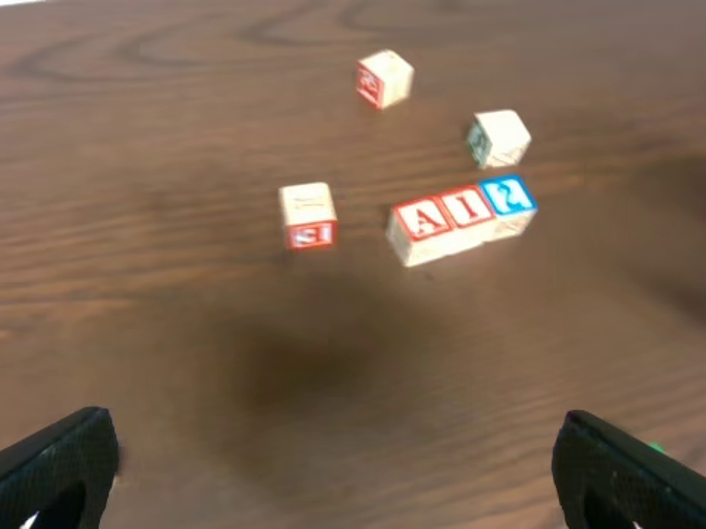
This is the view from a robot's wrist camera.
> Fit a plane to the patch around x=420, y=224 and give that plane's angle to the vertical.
89°
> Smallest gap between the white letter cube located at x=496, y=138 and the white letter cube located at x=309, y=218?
125 millimeters
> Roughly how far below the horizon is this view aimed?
59°
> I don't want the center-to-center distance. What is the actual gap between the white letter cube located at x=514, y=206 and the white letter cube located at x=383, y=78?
113 millimeters
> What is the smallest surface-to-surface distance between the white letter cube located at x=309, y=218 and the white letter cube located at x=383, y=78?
114 millimeters
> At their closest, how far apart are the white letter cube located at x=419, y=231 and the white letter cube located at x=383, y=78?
116 millimeters
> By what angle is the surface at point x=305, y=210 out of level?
1°
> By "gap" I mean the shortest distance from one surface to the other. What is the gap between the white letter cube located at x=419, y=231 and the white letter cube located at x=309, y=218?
34 millimeters
